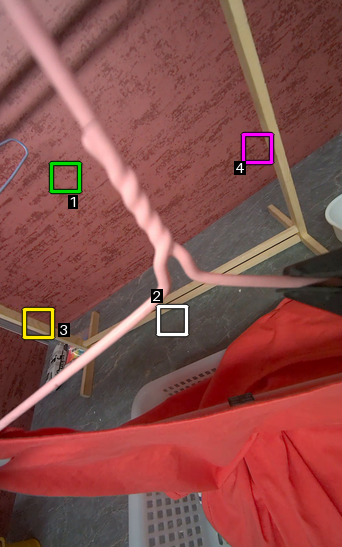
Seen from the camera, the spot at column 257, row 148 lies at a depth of fifty-nine centimetres.
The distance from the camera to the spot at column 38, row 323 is fifty-three centimetres.
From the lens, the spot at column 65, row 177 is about fifty-five centimetres away.
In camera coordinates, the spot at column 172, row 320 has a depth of fifty-four centimetres.
